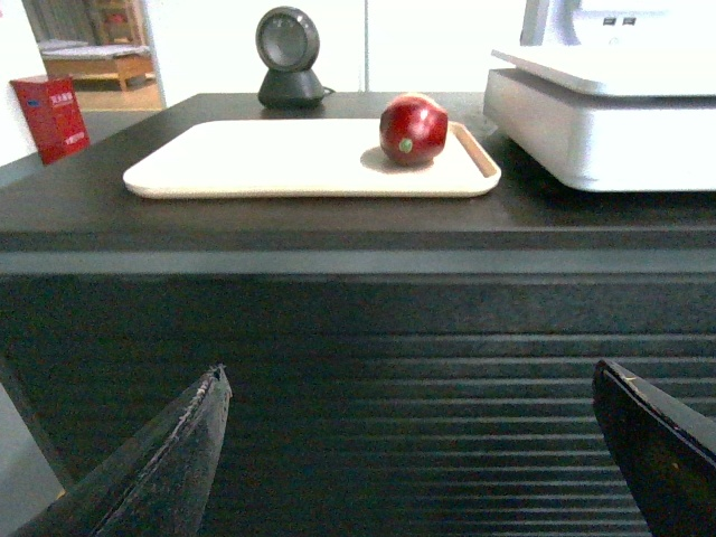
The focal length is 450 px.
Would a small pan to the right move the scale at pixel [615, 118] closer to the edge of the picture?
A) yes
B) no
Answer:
B)
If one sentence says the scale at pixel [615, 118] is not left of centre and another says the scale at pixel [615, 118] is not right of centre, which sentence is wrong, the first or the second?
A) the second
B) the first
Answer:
A)
